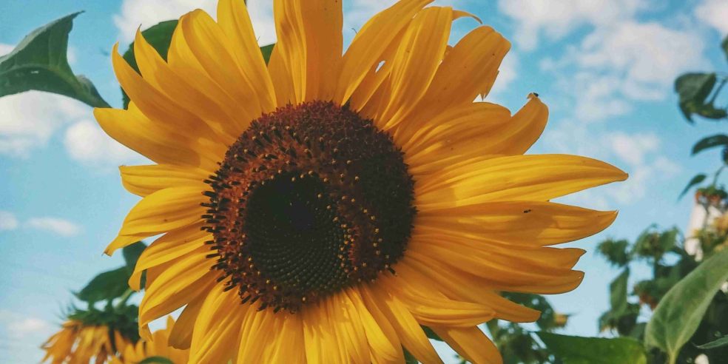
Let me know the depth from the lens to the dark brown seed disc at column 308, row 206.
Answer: 43.0 cm.
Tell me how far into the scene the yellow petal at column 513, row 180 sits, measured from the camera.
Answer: 39.1 cm.
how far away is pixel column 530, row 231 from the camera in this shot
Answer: 39.3 cm.
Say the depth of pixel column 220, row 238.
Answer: 43.0 cm.
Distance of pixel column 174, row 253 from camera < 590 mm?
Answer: Yes.
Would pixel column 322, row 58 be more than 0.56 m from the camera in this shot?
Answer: No.
